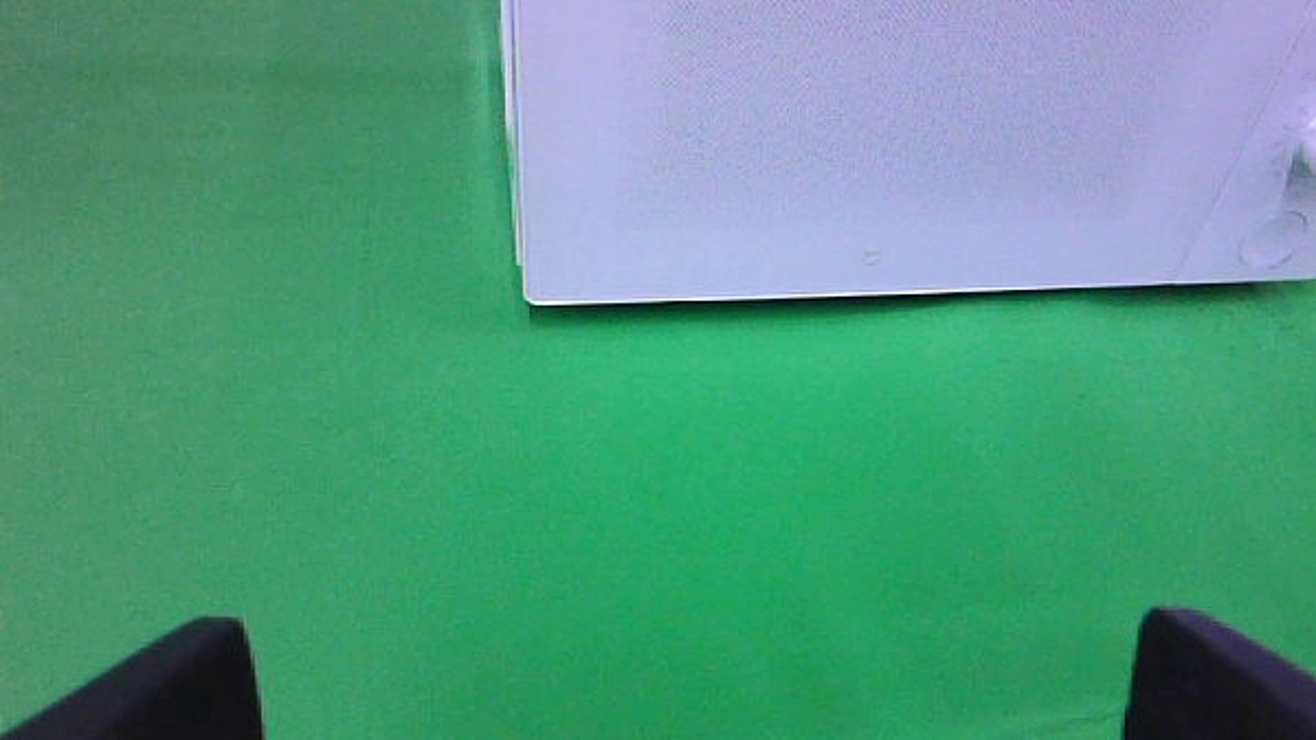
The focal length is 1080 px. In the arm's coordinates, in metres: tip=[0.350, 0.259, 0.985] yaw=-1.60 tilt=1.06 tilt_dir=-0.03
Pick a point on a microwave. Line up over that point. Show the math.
Microwave: at (923, 110)
Where the gripper would land: below the image
Error right in the image ≈ 0.105 m
Error up in the image ≈ 0.361 m
Image right, in the arm's axes = (cos(yaw), sin(yaw)) = (cos(-1.60), sin(-1.60)) = (-0.029, -1.000)
Image up, in the arm's axes = (-sin(yaw), cos(yaw)) = (1.000, -0.029)
Move = error right × image right + error up × image up = 0.105 × (-0.029, -1.000) + 0.361 × (1.000, -0.029) = (0.358, -0.115) m
Goal = tip + move = (0.350, 0.259) + (0.358, -0.115) = (0.708, 0.144) m
Distance to move = √(0.358² + (-0.115)²) = 0.376 m
Lined up already (within 0.02 m)? 0.376 ≥ 0.02, so no
